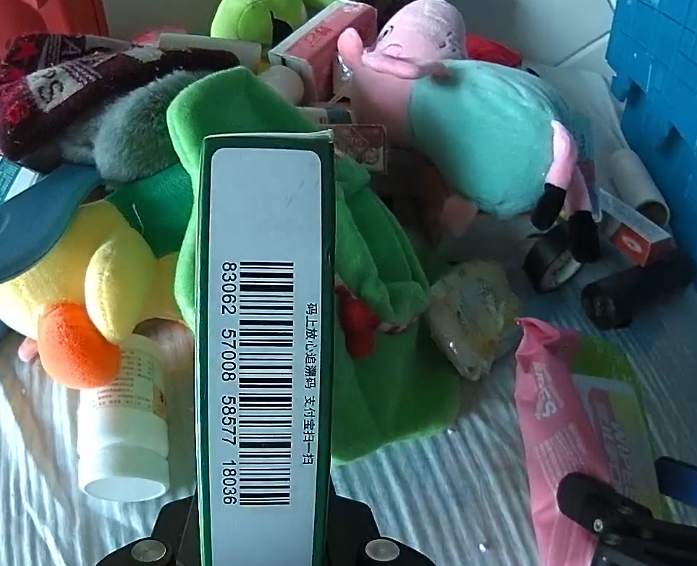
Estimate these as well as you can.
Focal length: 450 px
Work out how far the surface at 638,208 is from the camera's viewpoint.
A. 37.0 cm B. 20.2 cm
A. 37.0 cm
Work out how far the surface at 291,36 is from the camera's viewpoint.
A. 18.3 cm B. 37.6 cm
B. 37.6 cm
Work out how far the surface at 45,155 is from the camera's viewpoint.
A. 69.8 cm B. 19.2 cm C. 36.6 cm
B. 19.2 cm
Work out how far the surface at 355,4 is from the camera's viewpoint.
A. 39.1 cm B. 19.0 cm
A. 39.1 cm
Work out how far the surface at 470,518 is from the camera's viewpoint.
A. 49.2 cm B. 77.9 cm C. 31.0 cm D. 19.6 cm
D. 19.6 cm
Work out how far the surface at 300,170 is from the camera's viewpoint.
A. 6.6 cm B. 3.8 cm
A. 6.6 cm
